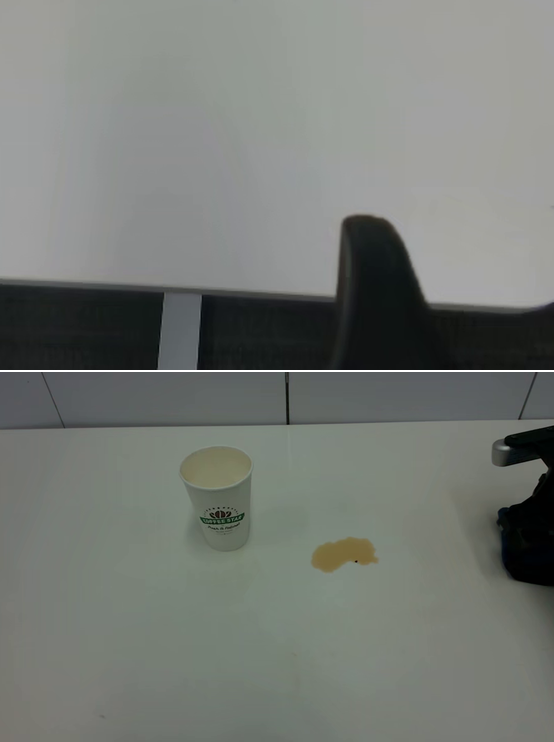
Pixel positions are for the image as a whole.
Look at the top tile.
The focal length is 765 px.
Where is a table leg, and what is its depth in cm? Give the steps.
Position in the image: (178, 342)
Edge pixels: (160, 339), (199, 341)
Apparent size = sqrt((199 - 160)^2 + (341 - 339)^2) = 39 px
Physical size: about 6.5 cm
Distance = focal length * physical size / apparent size = 765 * 6.5 / 39 = 127.5 cm
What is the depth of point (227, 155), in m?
0.506
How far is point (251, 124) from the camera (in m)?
0.514
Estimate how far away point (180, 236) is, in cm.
48.4
